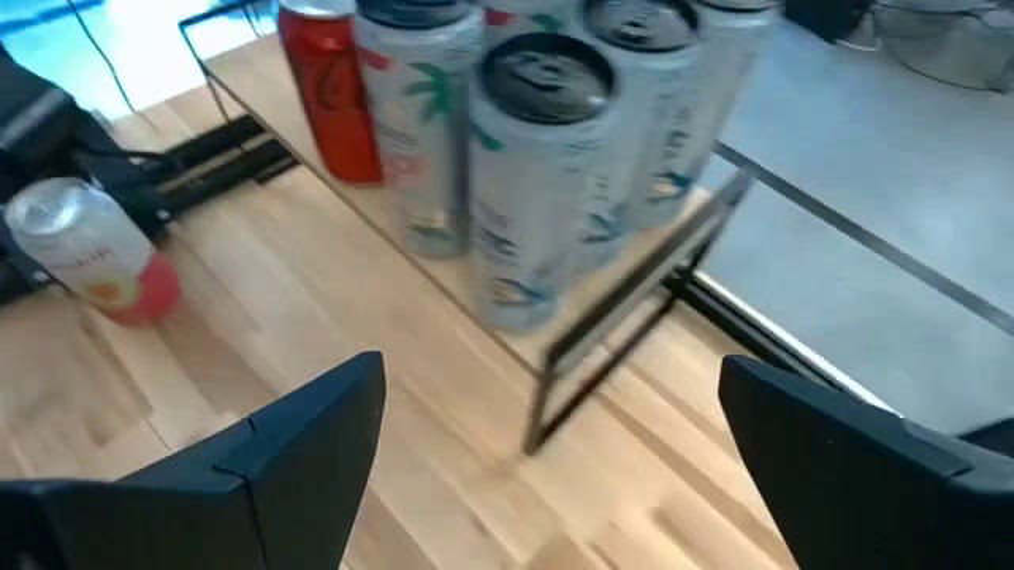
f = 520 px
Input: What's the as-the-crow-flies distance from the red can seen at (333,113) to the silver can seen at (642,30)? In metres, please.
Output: 0.193 m
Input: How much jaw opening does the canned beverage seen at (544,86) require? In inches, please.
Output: 1.9 in
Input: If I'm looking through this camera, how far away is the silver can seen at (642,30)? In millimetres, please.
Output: 216 mm
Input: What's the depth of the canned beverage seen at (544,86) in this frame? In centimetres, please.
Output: 18.9 cm
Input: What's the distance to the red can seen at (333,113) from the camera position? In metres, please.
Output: 0.314 m
